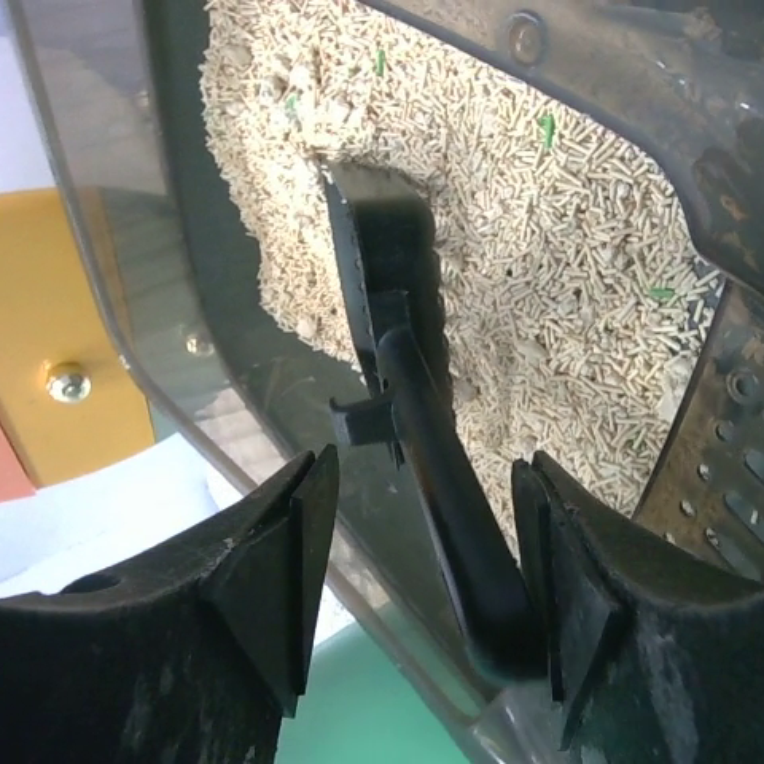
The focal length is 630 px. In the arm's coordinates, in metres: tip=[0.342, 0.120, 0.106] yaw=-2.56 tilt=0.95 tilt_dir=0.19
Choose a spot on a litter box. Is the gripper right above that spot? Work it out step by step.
Litter box: pixel (175, 191)
Spot straight below the gripper: (643, 362)
Error right in the picture ≈ -0.240 m
Error up in the picture ≈ 0.018 m
Picture right, in the arm's axes = (cos(yaw), sin(yaw)) = (cos(-2.56), sin(-2.56)) = (-0.836, -0.549)
Picture up, in the arm's axes = (-sin(yaw), cos(yaw)) = (0.549, -0.836)
Move = error right × picture right + error up × picture up = -0.240 × (-0.836, -0.549) + 0.018 × (0.549, -0.836) = (0.211, 0.117) m
Target = tip + move = (0.342, 0.120) + (0.211, 0.117) = (0.553, 0.237) m
Length of the move = √(0.211² + 0.117²) = 0.241 m
Lined up (within 0.02 m)? 0.241 ≥ 0.02, so no
